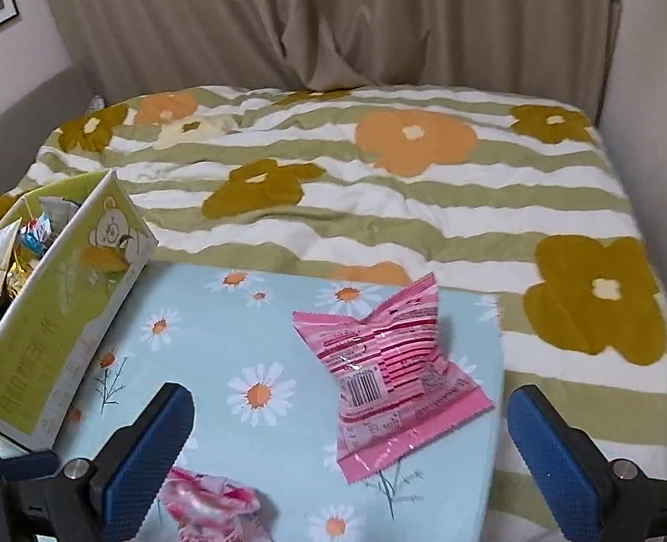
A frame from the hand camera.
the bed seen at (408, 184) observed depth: 74.8 cm.
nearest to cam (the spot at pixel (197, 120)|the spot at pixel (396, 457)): The spot at pixel (396, 457).
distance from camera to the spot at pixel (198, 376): 32.0 cm.
